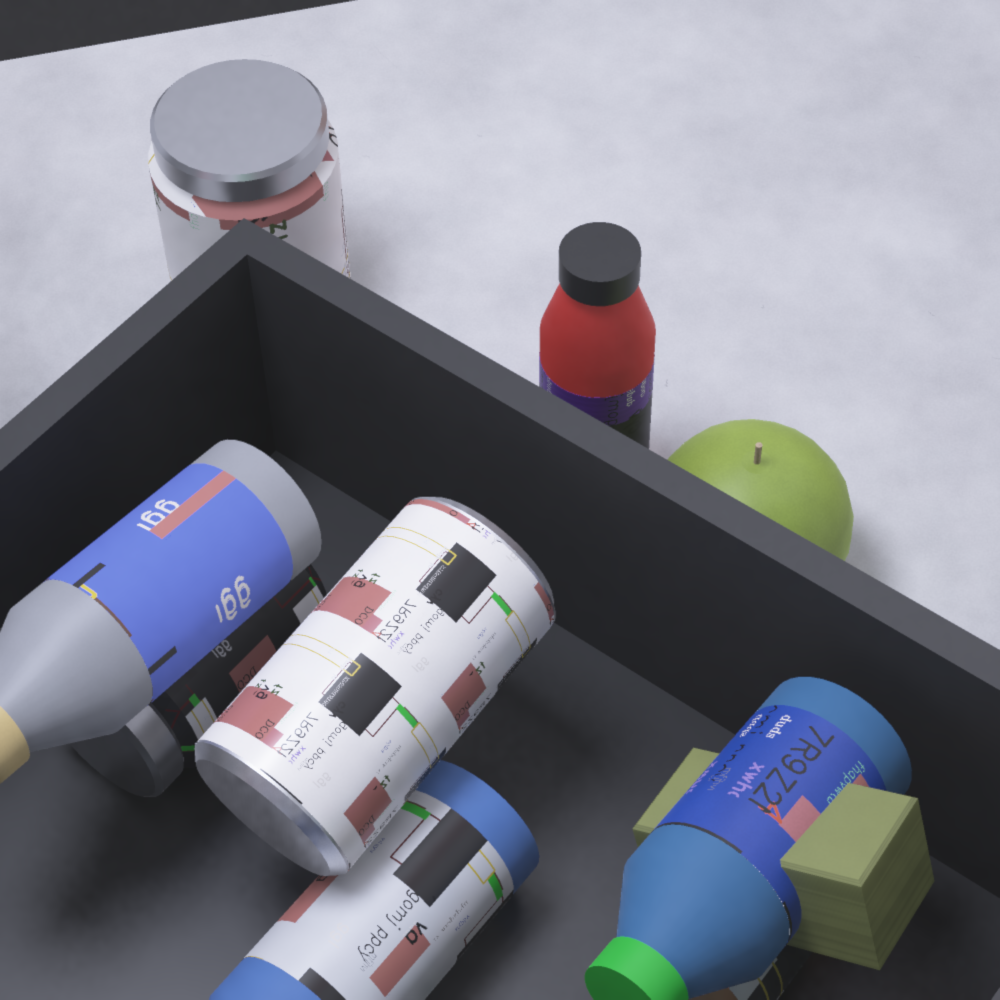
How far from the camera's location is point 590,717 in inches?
33.94

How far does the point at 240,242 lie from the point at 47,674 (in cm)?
20.0

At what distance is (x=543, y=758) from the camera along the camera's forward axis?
851 mm

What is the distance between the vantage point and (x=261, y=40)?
1.104 m

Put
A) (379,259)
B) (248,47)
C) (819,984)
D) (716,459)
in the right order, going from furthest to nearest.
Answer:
(248,47), (379,259), (716,459), (819,984)

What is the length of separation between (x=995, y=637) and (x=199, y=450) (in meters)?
0.319

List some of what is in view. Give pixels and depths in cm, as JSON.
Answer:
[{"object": "jar", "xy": [246, 162], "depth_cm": 89.4}, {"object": "bottle", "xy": [734, 843], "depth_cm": 70.5}]

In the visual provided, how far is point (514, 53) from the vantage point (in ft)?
3.594

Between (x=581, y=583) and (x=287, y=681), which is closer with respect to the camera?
(x=287, y=681)

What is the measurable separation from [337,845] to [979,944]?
23.5cm

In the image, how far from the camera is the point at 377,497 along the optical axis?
2.998 feet

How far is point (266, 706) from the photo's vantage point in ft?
2.436

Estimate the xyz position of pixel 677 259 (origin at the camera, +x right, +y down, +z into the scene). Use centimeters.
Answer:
(7.9, -10.7, 101.1)

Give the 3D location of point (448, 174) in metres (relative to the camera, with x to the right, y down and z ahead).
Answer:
(-0.024, -0.150, 1.046)

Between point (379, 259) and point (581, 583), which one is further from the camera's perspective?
point (379, 259)

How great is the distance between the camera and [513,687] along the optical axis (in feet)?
2.857

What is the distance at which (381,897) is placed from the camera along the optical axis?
0.756m

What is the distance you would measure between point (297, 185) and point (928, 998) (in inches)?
15.52
